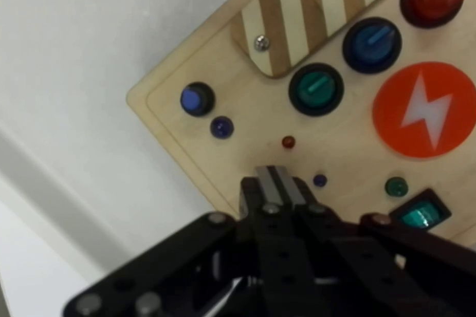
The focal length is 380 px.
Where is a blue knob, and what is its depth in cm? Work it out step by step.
Pixel: (371, 46)
Edge pixels: (353, 26), (391, 65)
Span in the image = sqrt((391 - 353)^2 + (65 - 26)^2) = 54 px
Actual span ≈ 2.1 cm
Distance from the camera = focal length * actual span / span in the image = 380 * 2.1 / 54 = 14.8 cm
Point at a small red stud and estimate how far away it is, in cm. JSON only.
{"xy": [288, 142], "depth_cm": 16.0}
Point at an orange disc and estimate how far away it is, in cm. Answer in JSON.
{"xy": [425, 109], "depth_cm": 14.8}
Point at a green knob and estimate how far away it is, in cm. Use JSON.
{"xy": [315, 90], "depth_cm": 15.0}
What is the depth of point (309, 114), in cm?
15.5
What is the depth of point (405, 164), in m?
0.154
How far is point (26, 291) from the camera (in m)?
0.248
